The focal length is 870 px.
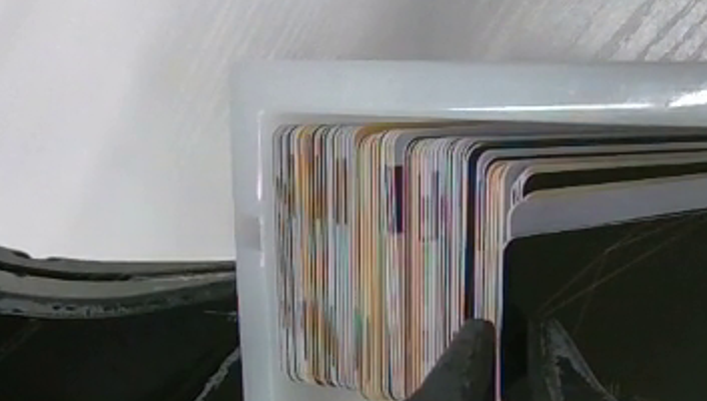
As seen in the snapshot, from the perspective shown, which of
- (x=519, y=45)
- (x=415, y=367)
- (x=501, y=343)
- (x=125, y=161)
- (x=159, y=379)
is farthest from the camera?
(x=125, y=161)

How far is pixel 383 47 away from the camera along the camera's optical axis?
25.4 centimetres

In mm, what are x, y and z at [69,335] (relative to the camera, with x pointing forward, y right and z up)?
(183, -55, -27)

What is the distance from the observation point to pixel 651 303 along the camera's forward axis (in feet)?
0.488

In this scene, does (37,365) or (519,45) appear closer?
(37,365)

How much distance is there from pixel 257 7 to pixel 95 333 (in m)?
0.130

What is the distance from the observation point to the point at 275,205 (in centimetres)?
18.1

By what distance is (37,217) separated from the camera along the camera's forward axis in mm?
357

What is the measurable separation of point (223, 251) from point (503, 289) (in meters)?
0.168

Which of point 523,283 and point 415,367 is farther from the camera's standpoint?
point 415,367

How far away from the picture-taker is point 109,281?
0.197 metres

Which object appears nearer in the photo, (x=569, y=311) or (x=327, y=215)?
(x=569, y=311)

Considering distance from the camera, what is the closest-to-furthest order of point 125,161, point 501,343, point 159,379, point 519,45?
point 501,343, point 159,379, point 519,45, point 125,161

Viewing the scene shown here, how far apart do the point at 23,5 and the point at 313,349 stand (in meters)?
0.220

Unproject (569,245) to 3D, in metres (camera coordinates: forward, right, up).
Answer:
(0.146, 0.037, -0.008)

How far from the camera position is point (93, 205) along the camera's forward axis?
1.105 ft

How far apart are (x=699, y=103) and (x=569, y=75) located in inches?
0.91

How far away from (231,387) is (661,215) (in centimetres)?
10.7

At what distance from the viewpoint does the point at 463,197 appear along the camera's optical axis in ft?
0.514

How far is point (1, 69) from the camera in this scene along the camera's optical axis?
0.357 m

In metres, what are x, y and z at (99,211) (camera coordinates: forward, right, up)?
(0.335, -0.089, -0.004)

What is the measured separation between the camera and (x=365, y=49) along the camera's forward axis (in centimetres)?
25.8
